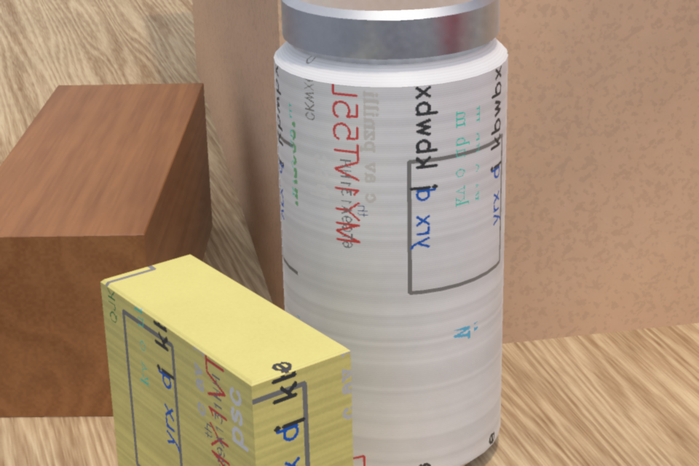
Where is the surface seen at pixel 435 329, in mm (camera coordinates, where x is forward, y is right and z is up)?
(423, 25, -28)

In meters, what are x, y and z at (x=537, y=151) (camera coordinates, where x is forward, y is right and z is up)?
(0.508, 0.067, 0.029)

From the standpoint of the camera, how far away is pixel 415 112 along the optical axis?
15.58 inches

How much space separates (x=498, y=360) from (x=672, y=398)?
7.9cm

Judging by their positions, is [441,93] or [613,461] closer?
[441,93]

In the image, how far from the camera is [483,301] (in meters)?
0.431

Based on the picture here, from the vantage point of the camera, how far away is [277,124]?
42.6 cm

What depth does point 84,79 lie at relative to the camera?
0.874 m

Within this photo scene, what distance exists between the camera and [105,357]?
482mm

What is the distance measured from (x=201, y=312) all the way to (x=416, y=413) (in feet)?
0.311

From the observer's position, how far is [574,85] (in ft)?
1.644

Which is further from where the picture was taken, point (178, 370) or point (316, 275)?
point (316, 275)

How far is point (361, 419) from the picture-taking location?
43.4 cm

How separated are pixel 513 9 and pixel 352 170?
115mm

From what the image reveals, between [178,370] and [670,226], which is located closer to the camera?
[178,370]

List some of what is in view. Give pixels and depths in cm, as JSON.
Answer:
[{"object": "block", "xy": [89, 226], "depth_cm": 47.1}]

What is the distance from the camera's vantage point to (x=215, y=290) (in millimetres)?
377

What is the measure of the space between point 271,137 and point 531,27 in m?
0.103
